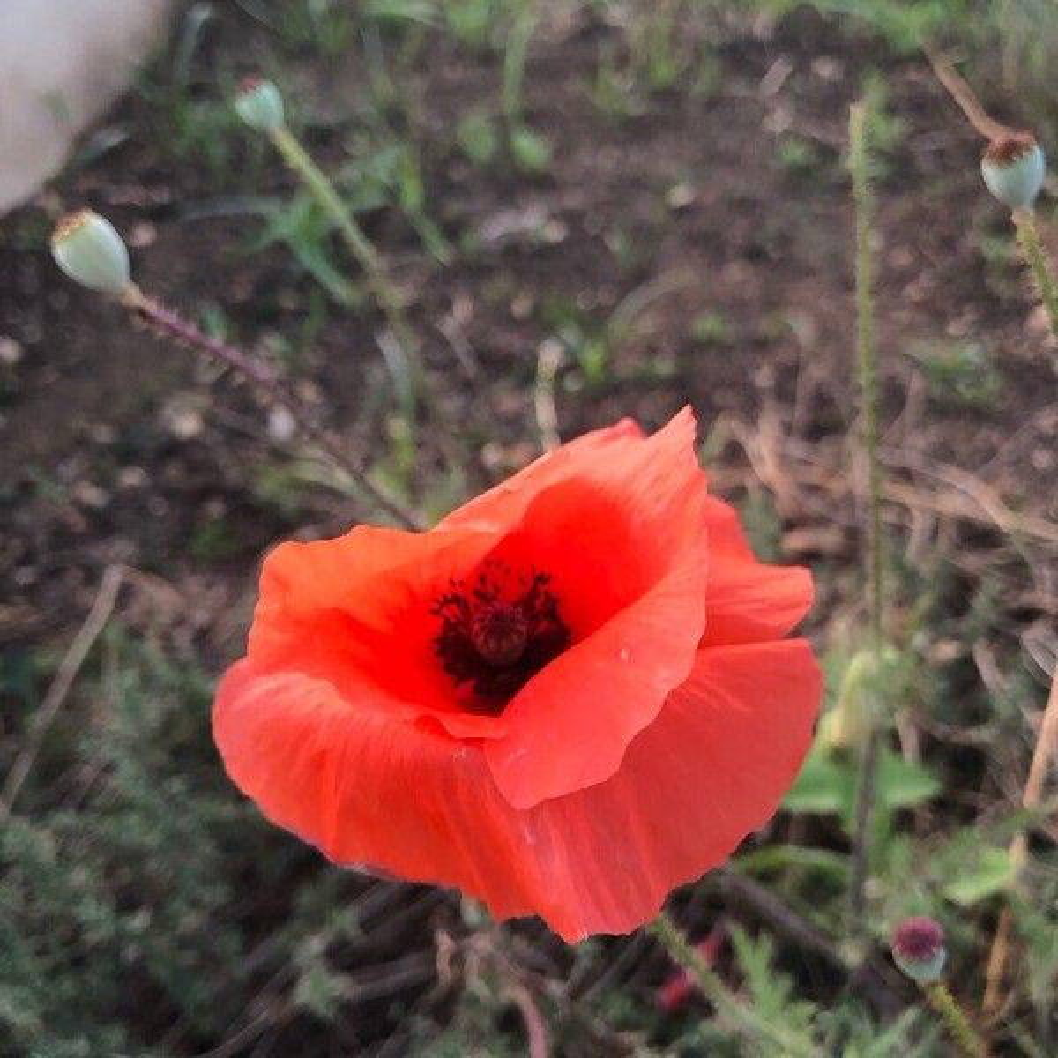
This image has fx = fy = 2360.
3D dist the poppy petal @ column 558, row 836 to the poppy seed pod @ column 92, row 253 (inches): 4
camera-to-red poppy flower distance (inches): 12
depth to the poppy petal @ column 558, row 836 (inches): 11
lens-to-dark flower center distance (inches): 12
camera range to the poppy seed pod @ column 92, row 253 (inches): 13
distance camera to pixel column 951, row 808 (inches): 16
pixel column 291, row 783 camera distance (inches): 12
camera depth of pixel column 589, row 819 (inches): 11
